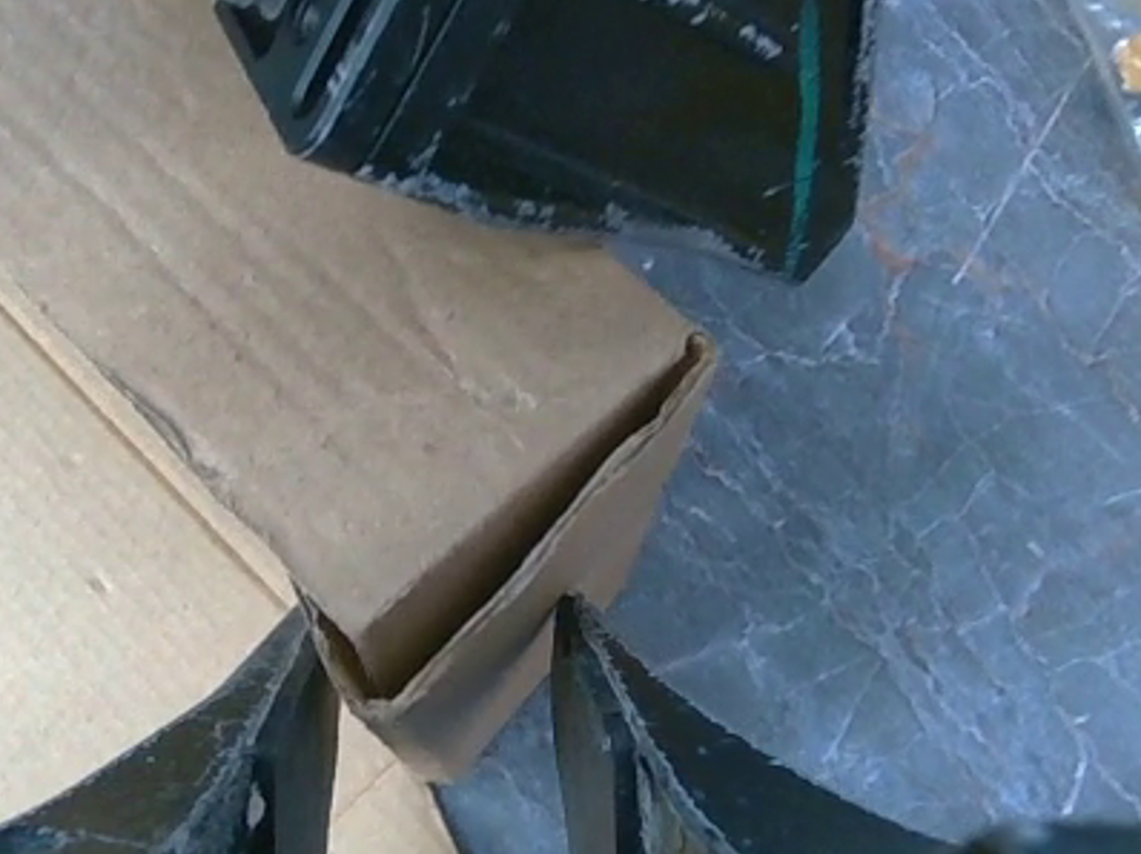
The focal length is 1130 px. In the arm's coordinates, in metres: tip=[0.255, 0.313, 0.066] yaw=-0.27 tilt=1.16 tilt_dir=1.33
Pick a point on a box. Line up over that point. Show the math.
Box: pixel (442, 408)
Where the gripper would land: (442, 631)
Offset right in the picture ≈ 0.004 m
Offset up in the picture ≈ 0.016 m
Picture right, in the arm's axes = (cos(yaw), sin(yaw)) = (cos(-0.27), sin(-0.27)) = (0.964, -0.267)
Picture up, in the arm's axes = (-sin(yaw), cos(yaw)) = (0.267, 0.964)
Move = offset right · picture right + offset up · picture up = 0.004 · (0.964, -0.267) + 0.016 · (0.267, 0.964) = (0.008, 0.014) m
Target = tip + move = (0.255, 0.313) + (0.008, 0.014) = (0.263, 0.327) m
Distance to move = √(0.008² + 0.014²) = 0.016 m
Lined up before the move (within 0.02 m)? 0.016 < 0.02, so yes
